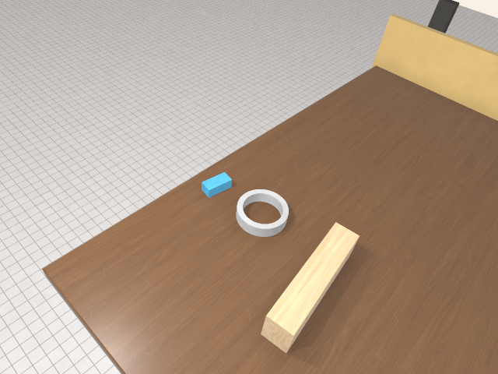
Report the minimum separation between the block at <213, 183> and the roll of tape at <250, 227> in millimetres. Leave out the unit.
45
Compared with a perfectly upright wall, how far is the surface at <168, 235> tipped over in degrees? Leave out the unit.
90
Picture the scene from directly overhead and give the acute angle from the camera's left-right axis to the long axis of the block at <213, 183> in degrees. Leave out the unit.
38
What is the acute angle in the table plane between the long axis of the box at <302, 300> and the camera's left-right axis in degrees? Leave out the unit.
54
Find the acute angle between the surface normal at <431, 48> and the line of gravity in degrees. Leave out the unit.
90
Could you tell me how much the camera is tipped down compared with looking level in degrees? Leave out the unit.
45
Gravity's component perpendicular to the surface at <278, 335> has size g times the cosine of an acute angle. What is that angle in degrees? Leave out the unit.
90
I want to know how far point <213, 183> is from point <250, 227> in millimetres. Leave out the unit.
125
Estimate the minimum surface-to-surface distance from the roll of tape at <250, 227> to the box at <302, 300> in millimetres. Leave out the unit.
81
